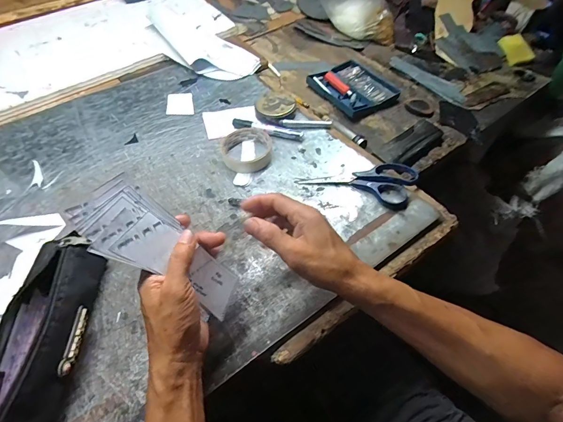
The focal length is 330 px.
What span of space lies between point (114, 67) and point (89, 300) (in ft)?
1.76

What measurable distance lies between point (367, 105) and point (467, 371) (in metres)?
0.51

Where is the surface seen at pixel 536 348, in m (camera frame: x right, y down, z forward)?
(0.250, 0.134, 0.327)

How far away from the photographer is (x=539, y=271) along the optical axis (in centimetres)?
131.7

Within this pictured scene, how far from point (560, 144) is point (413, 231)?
683 millimetres

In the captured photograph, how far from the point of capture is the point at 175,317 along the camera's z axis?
0.29m

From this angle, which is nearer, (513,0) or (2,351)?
(2,351)

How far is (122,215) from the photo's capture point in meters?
0.30

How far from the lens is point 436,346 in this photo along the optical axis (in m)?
0.33

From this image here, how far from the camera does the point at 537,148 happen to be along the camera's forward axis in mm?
879

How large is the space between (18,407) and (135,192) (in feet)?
0.70

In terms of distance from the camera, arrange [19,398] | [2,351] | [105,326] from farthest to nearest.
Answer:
[105,326], [2,351], [19,398]

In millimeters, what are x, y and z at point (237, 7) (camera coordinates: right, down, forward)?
(-125, -577, 948)

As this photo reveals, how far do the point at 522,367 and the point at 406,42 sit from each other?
2.685 feet

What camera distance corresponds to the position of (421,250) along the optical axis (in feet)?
1.47

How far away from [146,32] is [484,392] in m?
0.92

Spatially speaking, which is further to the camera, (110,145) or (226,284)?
(110,145)

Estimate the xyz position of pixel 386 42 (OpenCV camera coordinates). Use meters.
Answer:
(0.269, -0.431, 0.854)

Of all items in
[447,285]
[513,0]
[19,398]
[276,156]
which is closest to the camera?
[19,398]

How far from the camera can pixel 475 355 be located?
1.056 feet

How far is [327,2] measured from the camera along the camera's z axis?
834mm

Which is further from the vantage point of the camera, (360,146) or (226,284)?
(360,146)

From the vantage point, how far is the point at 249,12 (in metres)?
0.92
